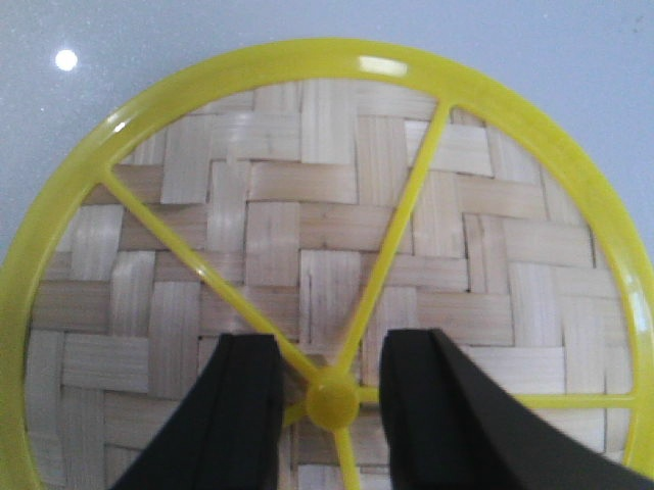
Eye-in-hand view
Give me the depth of the surface at x=94, y=242. [cm]
15.8 centimeters
Say how far the surface at x=73, y=160 is from the surface at x=557, y=471. [cm]
15.6 centimeters
Guess how far the surface at x=557, y=471 is from the lens. [cm]
6.7 centimeters
What distance separates the surface at x=257, y=265 from the surface at x=624, y=358? [cm]
12.0 centimeters
